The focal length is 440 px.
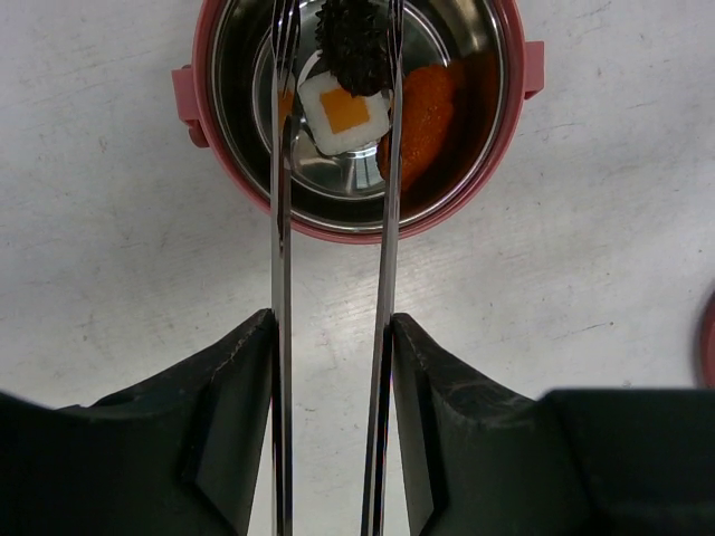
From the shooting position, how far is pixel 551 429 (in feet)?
0.13

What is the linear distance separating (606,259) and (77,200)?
32.8 centimetres

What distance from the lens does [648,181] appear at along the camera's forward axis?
0.27m

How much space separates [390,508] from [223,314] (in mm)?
184

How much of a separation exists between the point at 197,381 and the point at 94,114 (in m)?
0.22

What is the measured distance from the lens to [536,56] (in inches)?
7.52

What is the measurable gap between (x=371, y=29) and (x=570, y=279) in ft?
0.64

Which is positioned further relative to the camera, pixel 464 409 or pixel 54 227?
pixel 54 227

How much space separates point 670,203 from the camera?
0.28 meters

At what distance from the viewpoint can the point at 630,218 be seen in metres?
0.28

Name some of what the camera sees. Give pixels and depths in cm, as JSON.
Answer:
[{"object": "white roll", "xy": [344, 112], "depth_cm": 22.5}]

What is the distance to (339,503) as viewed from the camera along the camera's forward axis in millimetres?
310

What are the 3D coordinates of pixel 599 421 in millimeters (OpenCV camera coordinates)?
(19, 11, 33)

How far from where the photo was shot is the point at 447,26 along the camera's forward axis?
221 mm

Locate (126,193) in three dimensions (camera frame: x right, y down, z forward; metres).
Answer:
(-0.130, -0.046, 0.254)

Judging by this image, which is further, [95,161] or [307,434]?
[307,434]

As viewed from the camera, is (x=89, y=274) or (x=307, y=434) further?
(x=307, y=434)

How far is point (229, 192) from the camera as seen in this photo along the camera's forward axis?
0.847 feet
